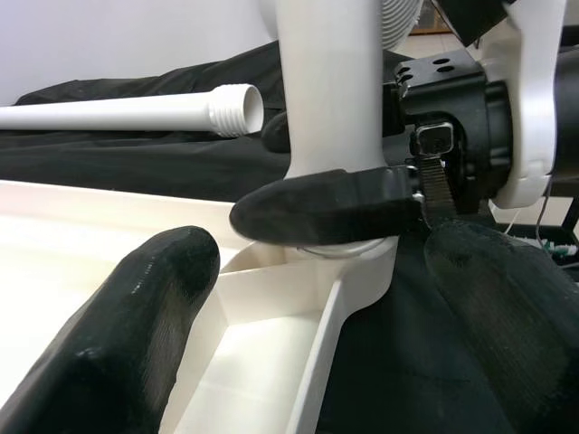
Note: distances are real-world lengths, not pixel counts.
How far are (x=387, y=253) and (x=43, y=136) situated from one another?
0.48 metres

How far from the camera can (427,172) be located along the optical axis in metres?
0.12

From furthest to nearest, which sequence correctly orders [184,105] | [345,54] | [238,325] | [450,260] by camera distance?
[184,105] > [238,325] > [345,54] > [450,260]

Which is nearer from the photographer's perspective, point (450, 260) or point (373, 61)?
point (450, 260)

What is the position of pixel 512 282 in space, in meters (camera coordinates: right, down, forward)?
(0.039, 0.011, 0.065)

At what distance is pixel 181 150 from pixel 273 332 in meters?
0.20

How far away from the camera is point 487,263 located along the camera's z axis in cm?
7.2

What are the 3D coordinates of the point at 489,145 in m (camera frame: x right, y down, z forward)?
(0.063, -0.024, 0.116)

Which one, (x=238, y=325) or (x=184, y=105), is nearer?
(x=238, y=325)

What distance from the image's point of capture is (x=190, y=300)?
8.3cm

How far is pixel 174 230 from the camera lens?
99mm

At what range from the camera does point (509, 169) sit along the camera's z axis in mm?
119

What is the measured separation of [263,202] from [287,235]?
0.01m

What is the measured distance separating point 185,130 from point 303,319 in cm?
28.3

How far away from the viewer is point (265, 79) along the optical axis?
466mm

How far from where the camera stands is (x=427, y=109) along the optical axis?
0.12 metres

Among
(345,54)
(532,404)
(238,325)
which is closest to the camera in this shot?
(532,404)

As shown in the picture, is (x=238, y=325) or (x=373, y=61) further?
(x=238, y=325)

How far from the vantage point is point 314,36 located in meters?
0.12

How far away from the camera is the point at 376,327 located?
0.584 ft

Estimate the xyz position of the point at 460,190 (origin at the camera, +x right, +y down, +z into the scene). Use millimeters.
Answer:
(59, -10, 128)

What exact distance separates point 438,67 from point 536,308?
0.10 metres

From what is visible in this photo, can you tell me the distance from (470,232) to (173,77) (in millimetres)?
528
